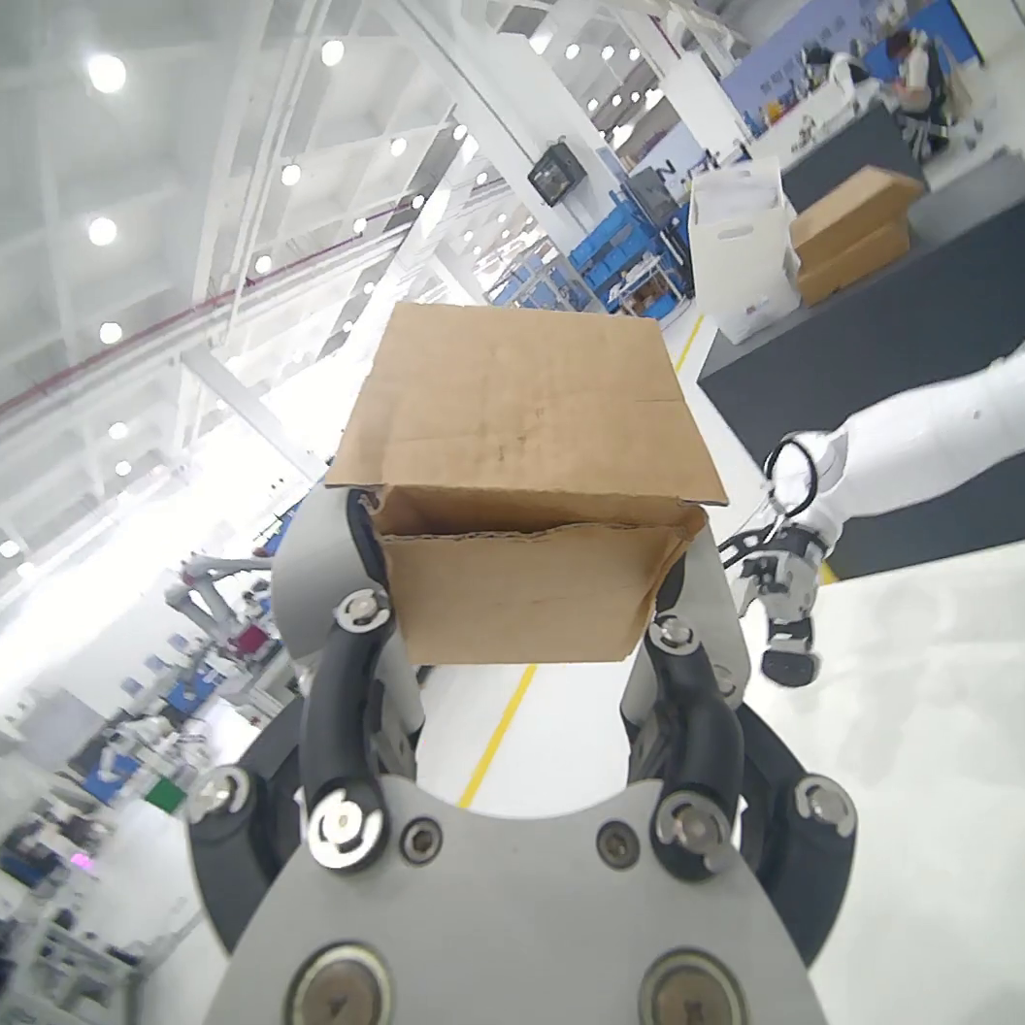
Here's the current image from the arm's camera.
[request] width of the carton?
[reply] Around 8.3 cm.
